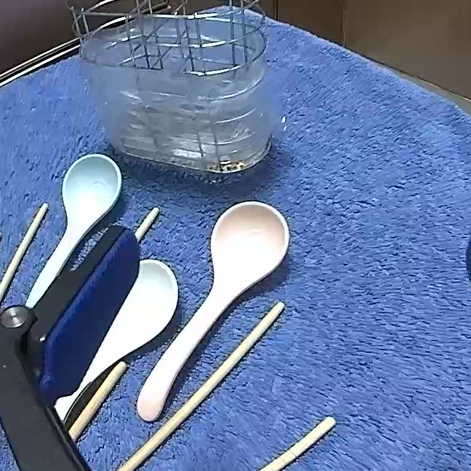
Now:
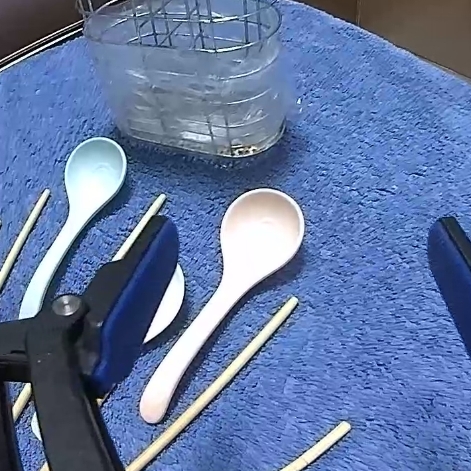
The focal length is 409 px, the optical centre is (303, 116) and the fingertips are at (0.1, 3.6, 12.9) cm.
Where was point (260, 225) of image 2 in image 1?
[248, 235]
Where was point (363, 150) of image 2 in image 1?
[345, 165]
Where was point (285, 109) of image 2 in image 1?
[270, 128]
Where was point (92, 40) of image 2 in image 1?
[87, 62]
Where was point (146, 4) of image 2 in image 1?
[139, 27]
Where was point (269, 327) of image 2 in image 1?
[257, 330]
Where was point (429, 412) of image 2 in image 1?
[410, 408]
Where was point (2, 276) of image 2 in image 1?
[3, 286]
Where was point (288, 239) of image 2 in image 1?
[274, 248]
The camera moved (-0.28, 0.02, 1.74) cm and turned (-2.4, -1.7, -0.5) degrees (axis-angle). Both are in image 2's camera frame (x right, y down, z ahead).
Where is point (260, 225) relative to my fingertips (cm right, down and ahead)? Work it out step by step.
In image 1: (248, 235)
Lens distortion: small
Corrected for the turn = (248, 235) rotated by (2.4, 1.7, 0.5) degrees = (260, 216)
Parallax in y = 216 − 225 = -9 px, too small to triangulate
Estimated depth ≈ 22.7 cm
Right of the camera ≈ -2.5 cm
Down from the camera ≈ 6.2 cm
Offset = (right, down, depth) − fingertips = (-2.5, 6.2, 22.7) − (0.1, 3.6, 12.9) = (-2.6, 2.6, 9.8) cm
Would closing now pinch that exact spot? no
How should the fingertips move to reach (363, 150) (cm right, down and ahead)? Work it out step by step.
In image 1: (345, 165)
Lens distortion: small
Corrected for the turn = (345, 165) rotated by (2.4, 1.7, 0.5) degrees = (357, 148)
Parallax in x = 357 − 363 = -6 px, too small to triangulate
Estimated depth ≈ 30.0 cm
Right of the camera = (x − centre x) × depth / focal length = (363 − 303) × 30.0 / 409 = 4.4 cm
Down from the camera = (y − centre y) × depth / focal length = (150 − 116) × 30.0 / 409 = 2.5 cm
Offset = (right, down, depth) − fingertips = (4.4, 2.5, 30.0) − (0.1, 3.6, 12.9) = (4.3, -1.1, 17.1) cm
Would closing now pinch that exact spot? no
